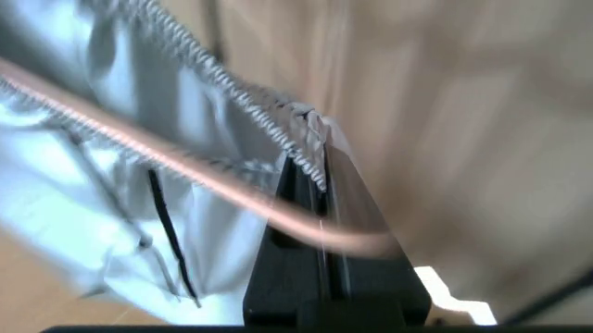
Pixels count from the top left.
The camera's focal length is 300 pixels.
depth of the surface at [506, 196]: 0.778 m
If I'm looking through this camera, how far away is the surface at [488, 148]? 0.714 m
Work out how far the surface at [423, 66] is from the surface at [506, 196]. 0.417 m
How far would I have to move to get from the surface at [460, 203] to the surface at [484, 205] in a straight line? 0.060 m
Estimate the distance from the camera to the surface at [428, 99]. 0.706 m
